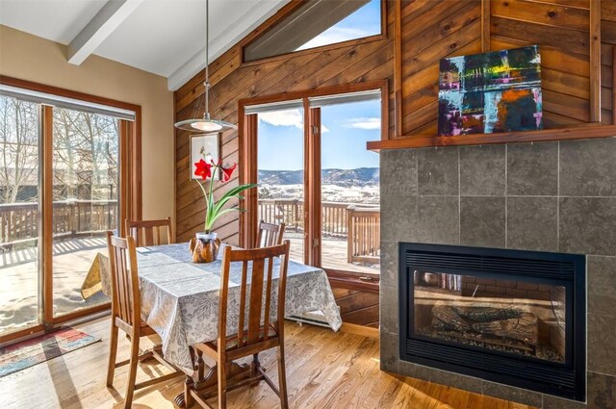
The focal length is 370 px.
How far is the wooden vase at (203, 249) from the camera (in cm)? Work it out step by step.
Edges: (189, 245), (220, 245)
True span ≈ 21.2 cm
Span in pixels = 220 - 189 = 31 px
Distance from the camera = focal length · true span / span in pixels = 370 · 21.2 / 31 = 253.0 cm
